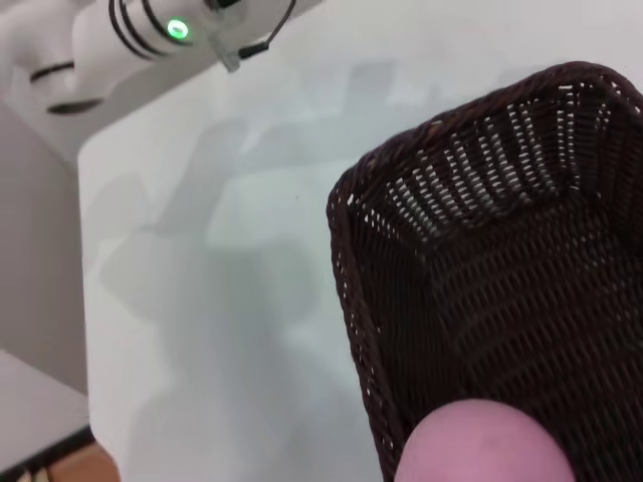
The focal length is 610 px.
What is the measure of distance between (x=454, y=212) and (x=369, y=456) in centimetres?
18.0

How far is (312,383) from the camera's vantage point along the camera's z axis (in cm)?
42.9

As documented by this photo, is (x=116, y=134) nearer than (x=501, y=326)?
No

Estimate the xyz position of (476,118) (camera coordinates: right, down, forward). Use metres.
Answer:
(0.095, -0.079, 0.392)

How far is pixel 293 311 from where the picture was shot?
0.468 metres

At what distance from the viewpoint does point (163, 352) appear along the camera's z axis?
49.4cm

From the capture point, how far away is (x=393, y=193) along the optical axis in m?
0.415

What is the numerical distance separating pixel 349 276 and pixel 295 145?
257 millimetres

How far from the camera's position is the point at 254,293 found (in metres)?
0.493

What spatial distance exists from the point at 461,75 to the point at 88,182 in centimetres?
41.3

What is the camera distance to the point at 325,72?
0.620 meters

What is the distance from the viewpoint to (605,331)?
0.372m

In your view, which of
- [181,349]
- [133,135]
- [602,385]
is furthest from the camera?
[133,135]

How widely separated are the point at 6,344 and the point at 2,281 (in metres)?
0.110

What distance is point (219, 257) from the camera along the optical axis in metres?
0.530

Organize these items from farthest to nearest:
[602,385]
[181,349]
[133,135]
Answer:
1. [133,135]
2. [181,349]
3. [602,385]

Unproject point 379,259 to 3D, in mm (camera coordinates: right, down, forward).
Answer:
(35, 12, 412)

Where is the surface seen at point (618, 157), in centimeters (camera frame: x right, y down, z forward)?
(18.1, -5.3, 38.3)

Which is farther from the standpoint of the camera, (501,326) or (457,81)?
(457,81)

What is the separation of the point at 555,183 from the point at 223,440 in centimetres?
29.7

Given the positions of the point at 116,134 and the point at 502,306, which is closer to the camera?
the point at 502,306

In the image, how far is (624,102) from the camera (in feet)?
1.174

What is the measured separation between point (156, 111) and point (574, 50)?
1.465 feet
